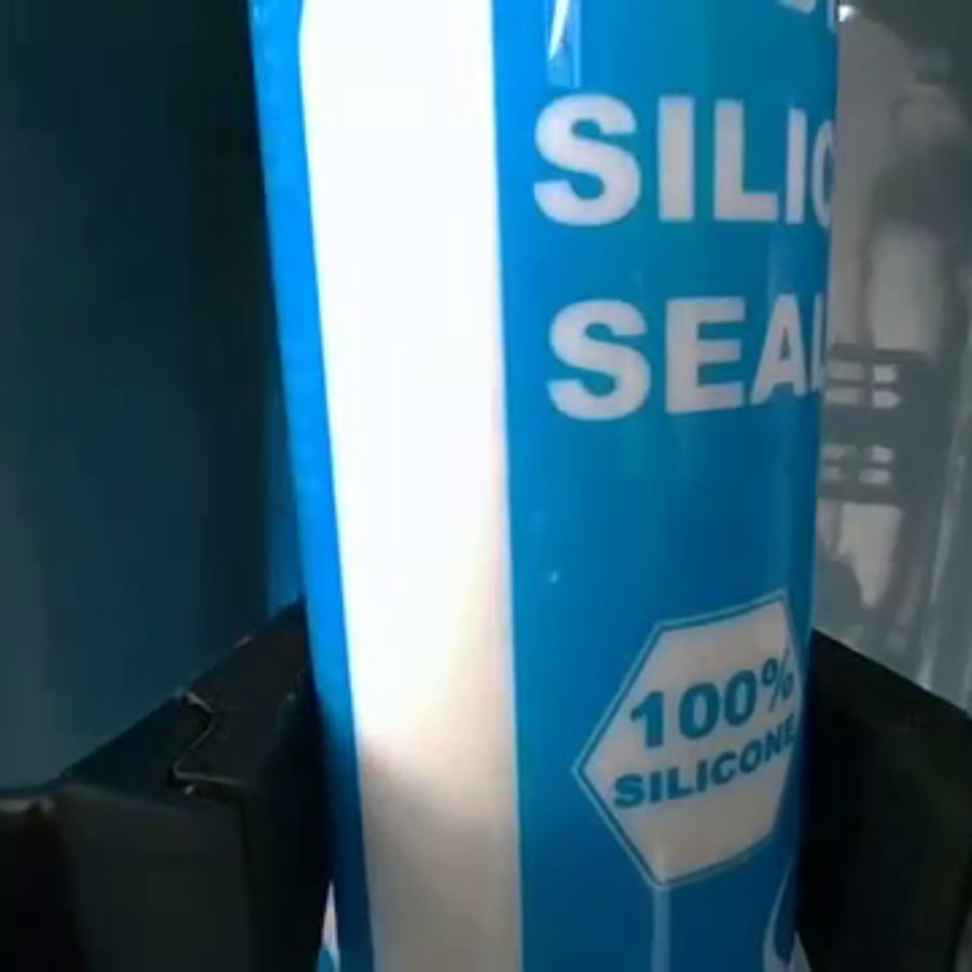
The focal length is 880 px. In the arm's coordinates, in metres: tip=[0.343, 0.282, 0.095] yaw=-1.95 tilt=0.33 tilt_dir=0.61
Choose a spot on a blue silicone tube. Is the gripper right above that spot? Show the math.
Blue silicone tube: pixel (546, 406)
Going straight down, the gripper lands at: (579, 647)
Offset right in the picture ≈ 0.006 m (as if seen from straight overhead; perspective puts the point's pixel left of the landing spot)
Offset up in the picture ≈ 0.033 m
Picture right, in the arm's axes = (cos(yaw), sin(yaw)) = (cos(-1.95), sin(-1.95)) = (-0.370, -0.929)
Picture up, in the arm's axes = (-sin(yaw), cos(yaw)) = (0.929, -0.370)
Move = offset right · picture right + offset up · picture up = 0.006 · (-0.370, -0.929) + 0.033 · (0.929, -0.370) = (0.028, -0.018) m
New position = tip + move = (0.343, 0.282) + (0.028, -0.018) = (0.371, 0.264) m
Length of the move = √(0.028² + (-0.018)²) = 0.033 m
Lined up (within 0.02 m)? 0.033 ≥ 0.02, so no
